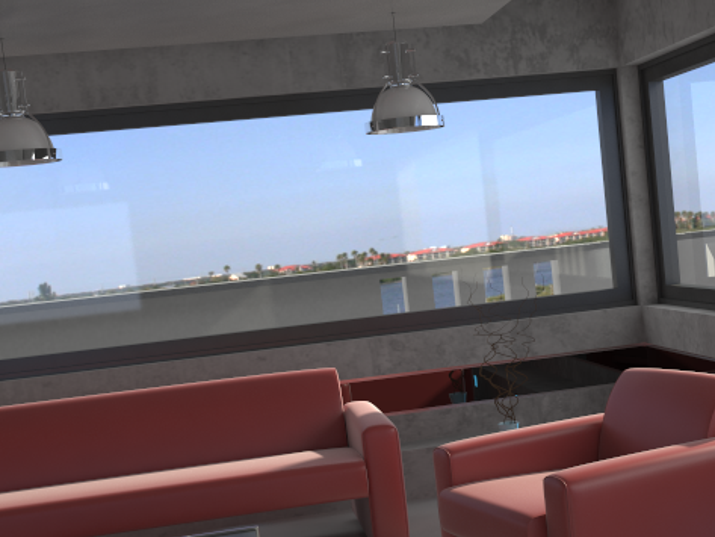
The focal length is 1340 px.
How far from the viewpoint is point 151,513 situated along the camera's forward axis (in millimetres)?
6381

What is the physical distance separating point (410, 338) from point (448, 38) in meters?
1.82

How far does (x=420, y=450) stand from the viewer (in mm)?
7919

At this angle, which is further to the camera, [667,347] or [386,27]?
[667,347]

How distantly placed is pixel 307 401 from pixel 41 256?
75.7 inches

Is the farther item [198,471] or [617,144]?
[617,144]

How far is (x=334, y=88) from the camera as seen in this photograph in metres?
8.15

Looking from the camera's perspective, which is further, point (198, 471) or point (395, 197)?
point (395, 197)

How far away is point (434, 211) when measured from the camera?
27.5 ft

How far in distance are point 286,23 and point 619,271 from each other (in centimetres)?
294

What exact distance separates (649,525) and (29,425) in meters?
3.64

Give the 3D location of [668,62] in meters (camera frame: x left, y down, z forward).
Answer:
(-1.83, -1.21, 7.85)

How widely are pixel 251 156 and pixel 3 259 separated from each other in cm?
155

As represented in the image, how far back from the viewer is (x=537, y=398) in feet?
27.3

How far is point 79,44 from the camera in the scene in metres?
6.77

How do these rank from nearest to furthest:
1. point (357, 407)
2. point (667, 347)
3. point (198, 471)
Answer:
point (198, 471) < point (357, 407) < point (667, 347)

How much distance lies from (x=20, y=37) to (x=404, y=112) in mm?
1768

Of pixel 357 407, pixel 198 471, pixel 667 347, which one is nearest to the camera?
pixel 198 471

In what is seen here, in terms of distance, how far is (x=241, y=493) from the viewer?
6.43m

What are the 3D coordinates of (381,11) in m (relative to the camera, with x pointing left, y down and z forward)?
(-0.12, -1.22, 6.54)

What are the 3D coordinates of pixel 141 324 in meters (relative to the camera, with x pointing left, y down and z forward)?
(1.28, 0.34, 8.19)

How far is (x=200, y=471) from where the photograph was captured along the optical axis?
6.72 meters

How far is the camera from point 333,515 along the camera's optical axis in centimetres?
777
